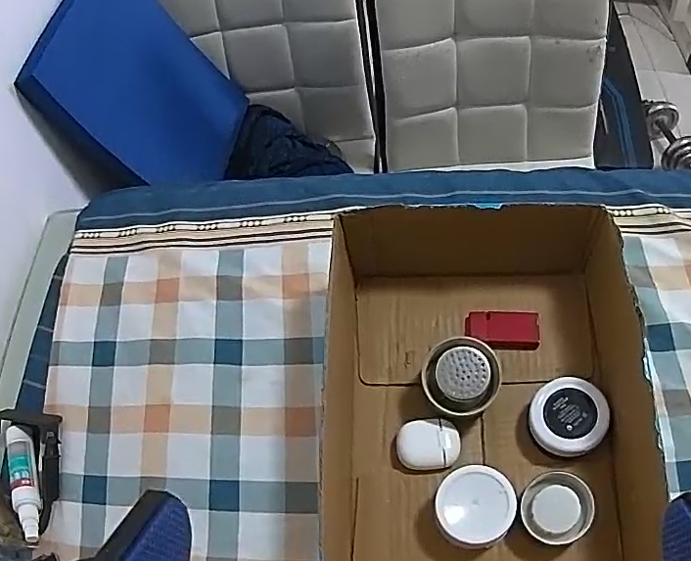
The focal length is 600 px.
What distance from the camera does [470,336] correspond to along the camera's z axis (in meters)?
0.532

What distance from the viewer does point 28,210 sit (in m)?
0.764

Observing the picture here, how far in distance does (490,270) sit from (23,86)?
2.156 ft

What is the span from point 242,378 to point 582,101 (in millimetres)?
788

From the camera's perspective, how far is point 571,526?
452 millimetres

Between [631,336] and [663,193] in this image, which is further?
[663,193]

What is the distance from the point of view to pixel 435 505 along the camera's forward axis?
0.505m

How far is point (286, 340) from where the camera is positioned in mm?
620

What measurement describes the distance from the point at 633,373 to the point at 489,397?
0.425 ft

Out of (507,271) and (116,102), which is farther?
(116,102)

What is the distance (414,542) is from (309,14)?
0.886 metres

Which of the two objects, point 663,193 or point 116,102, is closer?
point 663,193

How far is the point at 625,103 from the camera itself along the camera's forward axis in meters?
1.581

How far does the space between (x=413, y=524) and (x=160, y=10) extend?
2.933ft

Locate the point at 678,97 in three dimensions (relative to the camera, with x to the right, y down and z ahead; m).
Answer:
(1.123, -0.655, 1.776)

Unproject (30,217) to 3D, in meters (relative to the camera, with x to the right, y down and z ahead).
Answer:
(-0.449, -0.094, 0.770)

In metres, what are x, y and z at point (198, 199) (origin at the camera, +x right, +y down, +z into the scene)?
(-0.187, -0.103, 0.741)

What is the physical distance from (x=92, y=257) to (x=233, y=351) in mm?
242

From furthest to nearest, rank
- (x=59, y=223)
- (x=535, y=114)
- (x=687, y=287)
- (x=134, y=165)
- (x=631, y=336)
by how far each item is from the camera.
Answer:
1. (x=535, y=114)
2. (x=134, y=165)
3. (x=59, y=223)
4. (x=687, y=287)
5. (x=631, y=336)

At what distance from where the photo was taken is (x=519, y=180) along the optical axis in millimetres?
689

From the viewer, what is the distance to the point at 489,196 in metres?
0.680

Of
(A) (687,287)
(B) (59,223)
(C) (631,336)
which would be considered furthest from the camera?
(B) (59,223)

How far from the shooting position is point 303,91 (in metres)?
1.135
